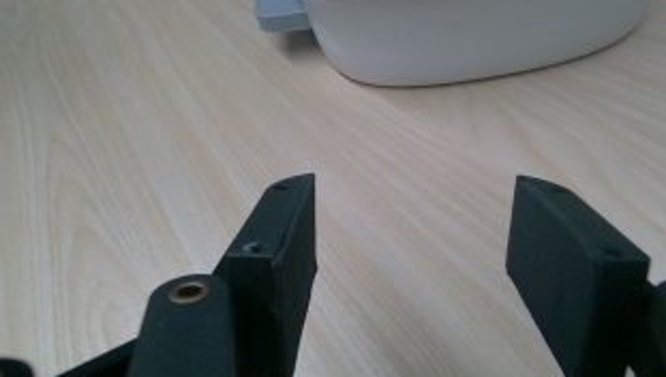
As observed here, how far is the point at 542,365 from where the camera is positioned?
0.456 ft

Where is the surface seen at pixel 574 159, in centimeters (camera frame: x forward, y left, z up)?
(18.3, -10.0, 1.2)

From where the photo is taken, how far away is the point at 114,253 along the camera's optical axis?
0.210m

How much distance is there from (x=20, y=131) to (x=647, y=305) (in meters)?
0.328

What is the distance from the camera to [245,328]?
74 millimetres

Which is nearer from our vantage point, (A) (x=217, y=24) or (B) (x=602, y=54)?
(B) (x=602, y=54)

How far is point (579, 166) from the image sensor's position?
0.181 m

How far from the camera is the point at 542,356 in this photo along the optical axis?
140 millimetres

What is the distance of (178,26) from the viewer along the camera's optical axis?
0.333 m

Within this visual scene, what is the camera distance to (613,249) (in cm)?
6.9

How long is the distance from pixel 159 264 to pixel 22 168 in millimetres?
125

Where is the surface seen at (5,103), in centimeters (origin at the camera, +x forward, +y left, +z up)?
(31.6, 21.3, 5.5)

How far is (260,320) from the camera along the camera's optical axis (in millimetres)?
73

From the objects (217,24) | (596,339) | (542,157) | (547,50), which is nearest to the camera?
(596,339)

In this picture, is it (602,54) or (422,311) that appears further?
(602,54)

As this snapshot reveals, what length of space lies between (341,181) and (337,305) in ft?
0.192

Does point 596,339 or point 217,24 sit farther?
point 217,24

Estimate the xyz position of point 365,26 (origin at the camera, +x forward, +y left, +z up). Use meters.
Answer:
(0.208, -0.015, 0.073)

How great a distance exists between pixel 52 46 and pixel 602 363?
1.323 feet

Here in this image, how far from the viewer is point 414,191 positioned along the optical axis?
0.632 ft

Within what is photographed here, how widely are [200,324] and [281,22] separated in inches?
8.64

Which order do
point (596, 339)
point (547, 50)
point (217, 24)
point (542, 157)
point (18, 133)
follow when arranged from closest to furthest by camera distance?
point (596, 339) < point (542, 157) < point (547, 50) < point (18, 133) < point (217, 24)

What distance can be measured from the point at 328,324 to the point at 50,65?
0.295m
